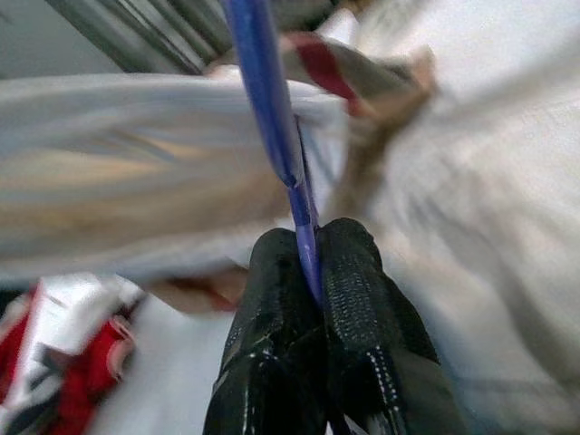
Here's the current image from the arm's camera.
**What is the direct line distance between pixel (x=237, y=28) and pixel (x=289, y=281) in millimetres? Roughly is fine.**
roughly 45 mm

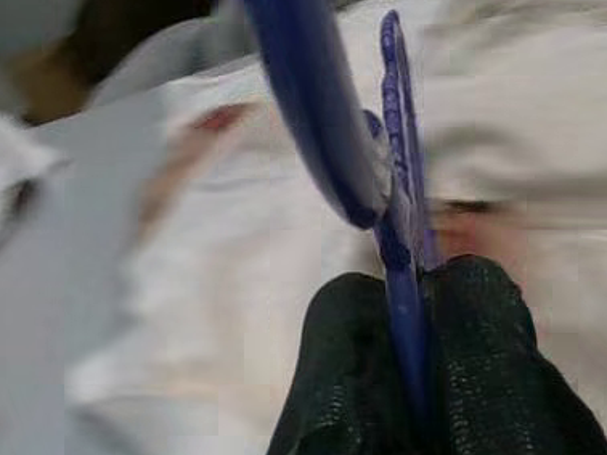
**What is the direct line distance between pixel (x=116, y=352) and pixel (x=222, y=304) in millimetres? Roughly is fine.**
roughly 47 mm

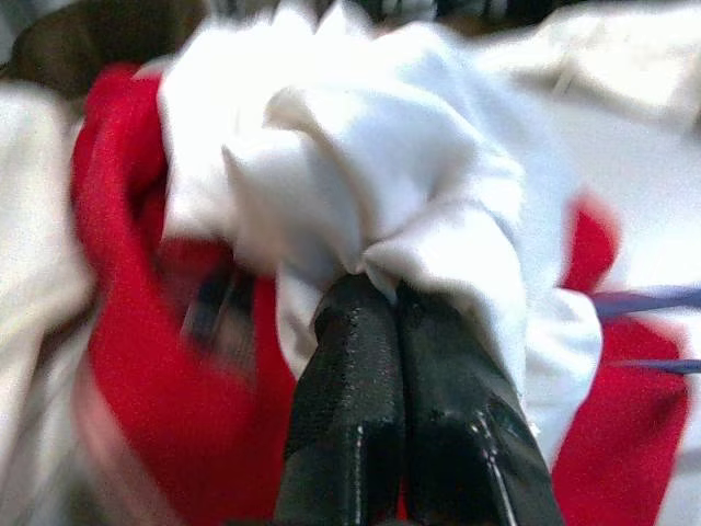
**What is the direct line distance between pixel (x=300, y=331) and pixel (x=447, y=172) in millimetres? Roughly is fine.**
roughly 44 mm

